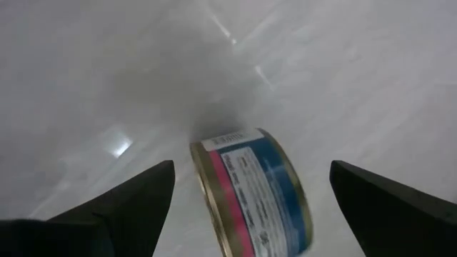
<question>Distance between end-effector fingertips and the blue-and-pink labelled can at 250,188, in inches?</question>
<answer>0.4 in.</answer>
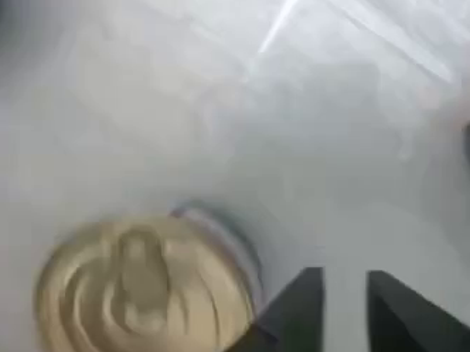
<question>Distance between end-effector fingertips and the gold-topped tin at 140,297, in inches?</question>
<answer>4.0 in.</answer>
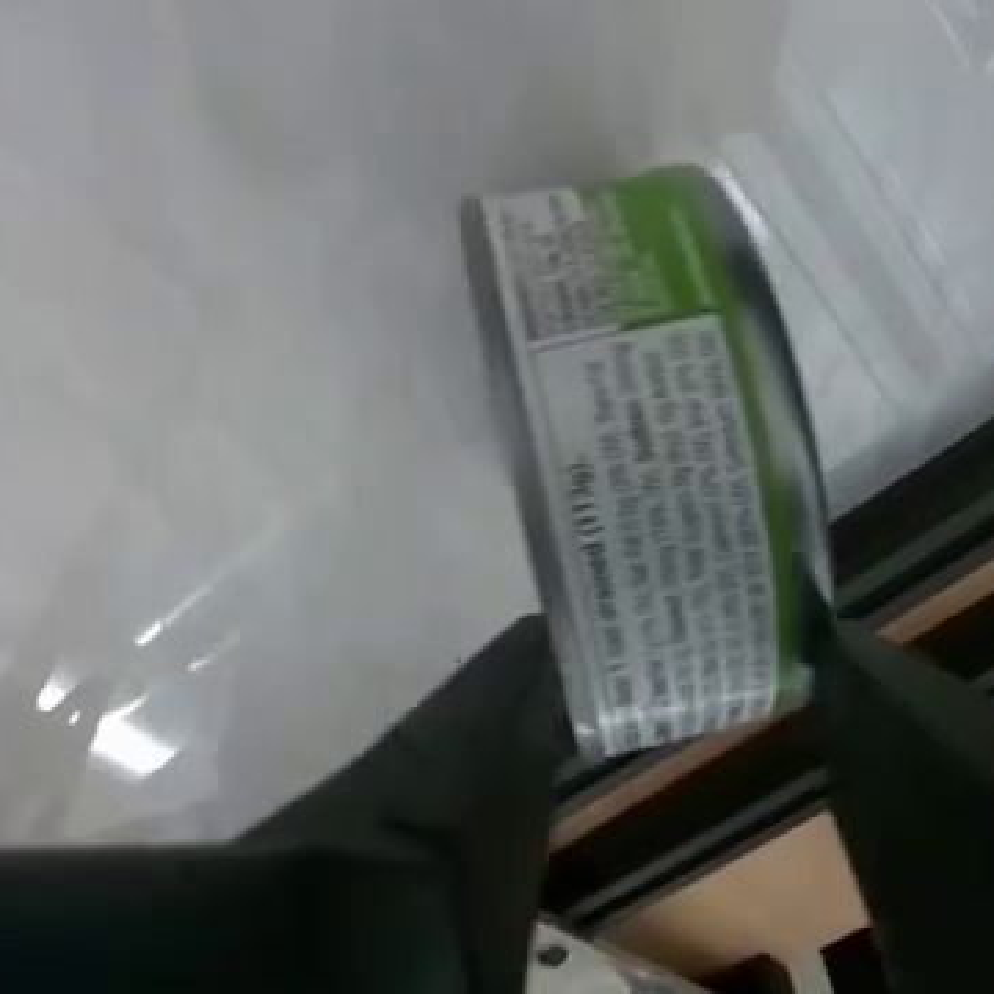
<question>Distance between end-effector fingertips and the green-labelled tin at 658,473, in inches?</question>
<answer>1.0 in.</answer>
